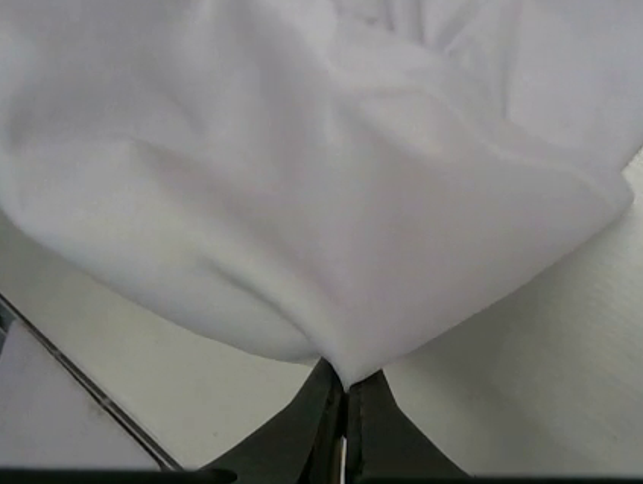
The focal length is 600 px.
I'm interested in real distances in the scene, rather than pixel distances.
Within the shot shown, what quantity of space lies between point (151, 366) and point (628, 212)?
0.29m

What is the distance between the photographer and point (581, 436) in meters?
0.26

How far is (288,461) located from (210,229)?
0.298 feet

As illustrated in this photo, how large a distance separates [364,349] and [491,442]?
0.586 feet

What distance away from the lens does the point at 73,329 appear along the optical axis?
412 mm

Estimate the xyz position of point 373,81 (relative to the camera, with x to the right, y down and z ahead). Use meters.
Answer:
(0.023, -0.069, 0.265)

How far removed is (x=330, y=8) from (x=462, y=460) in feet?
0.74

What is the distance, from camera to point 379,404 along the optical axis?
0.10m

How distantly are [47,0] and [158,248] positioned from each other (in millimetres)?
113

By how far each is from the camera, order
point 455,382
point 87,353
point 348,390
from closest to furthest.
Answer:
point 348,390 → point 455,382 → point 87,353

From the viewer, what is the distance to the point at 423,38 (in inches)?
10.96

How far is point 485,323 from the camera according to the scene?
279 mm

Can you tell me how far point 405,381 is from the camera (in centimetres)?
29.9

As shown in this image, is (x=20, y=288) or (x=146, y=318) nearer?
(x=146, y=318)

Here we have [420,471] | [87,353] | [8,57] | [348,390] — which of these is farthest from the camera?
[87,353]

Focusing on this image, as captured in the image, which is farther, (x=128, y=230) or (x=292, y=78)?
(x=292, y=78)

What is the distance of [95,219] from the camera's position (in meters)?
0.17

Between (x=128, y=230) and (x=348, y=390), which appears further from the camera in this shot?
(x=128, y=230)

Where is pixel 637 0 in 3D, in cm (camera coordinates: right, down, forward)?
(13.1, -10.0, 24.4)

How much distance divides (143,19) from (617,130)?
0.20 meters

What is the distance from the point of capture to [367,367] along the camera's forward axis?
5.03 inches

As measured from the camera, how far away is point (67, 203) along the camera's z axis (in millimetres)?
173

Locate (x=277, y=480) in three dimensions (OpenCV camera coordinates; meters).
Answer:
(-0.005, 0.028, 0.070)
